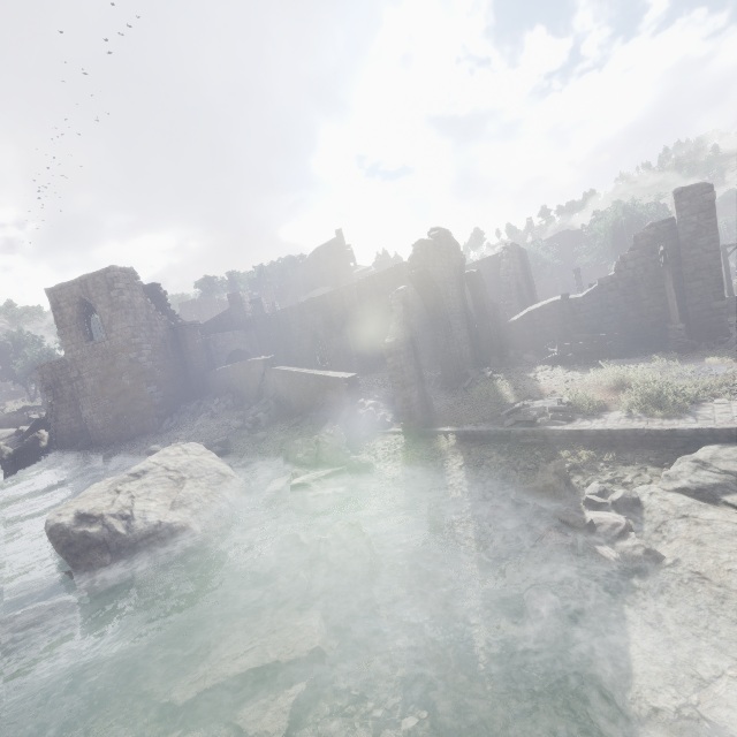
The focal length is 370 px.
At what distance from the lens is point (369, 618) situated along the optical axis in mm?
7934

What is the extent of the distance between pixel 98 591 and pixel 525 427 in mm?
12962

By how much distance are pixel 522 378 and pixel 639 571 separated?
10.6m

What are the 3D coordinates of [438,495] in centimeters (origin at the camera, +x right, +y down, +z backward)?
(203, 371, -1076)

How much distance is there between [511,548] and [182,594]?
29.9 feet

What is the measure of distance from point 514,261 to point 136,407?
29.0m

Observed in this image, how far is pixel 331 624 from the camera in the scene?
8156 mm

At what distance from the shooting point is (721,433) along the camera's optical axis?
27.5 feet

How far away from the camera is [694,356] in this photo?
48.8 feet

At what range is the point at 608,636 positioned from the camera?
5996 mm

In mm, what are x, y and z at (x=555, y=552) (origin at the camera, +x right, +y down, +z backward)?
(3701, 3633, -7289)

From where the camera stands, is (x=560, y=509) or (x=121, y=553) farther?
(x=121, y=553)

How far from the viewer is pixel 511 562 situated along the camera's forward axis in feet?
26.4

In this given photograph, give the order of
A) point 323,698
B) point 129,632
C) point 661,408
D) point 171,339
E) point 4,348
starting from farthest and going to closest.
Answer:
point 4,348
point 171,339
point 661,408
point 129,632
point 323,698

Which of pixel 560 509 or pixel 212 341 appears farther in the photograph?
pixel 212 341

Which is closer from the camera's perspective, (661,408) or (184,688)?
(184,688)

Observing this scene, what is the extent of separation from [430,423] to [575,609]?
8.53 metres

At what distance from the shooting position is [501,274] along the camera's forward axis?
26281 millimetres

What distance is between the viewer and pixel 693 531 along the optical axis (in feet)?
21.7

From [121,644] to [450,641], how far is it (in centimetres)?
831

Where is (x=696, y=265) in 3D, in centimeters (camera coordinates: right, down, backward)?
(1479, -465, -1664)

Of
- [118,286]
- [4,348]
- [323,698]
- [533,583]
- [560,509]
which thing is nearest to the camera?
[323,698]

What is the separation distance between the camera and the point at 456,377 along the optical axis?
56.8 ft
